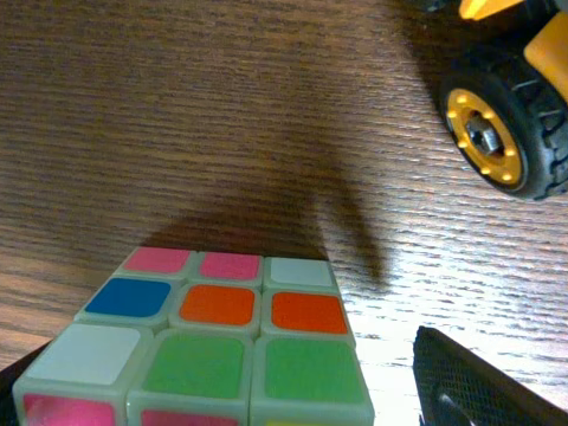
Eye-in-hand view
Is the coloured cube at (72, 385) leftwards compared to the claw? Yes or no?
Yes.
